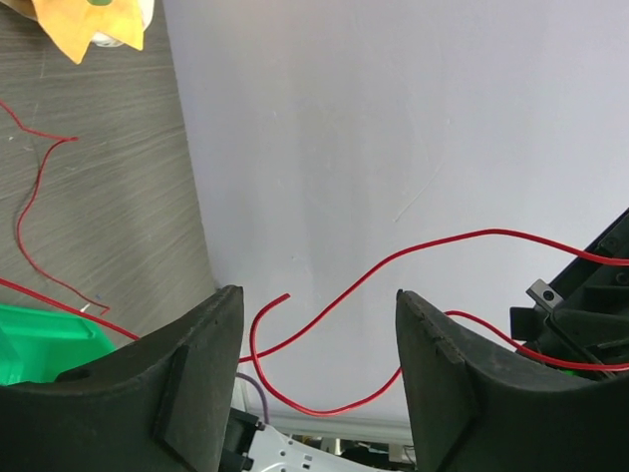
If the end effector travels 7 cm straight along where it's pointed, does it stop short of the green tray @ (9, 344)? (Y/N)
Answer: N
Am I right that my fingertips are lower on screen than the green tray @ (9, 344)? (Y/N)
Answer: N
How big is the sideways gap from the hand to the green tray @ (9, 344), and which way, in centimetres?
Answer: 20.9 to the left
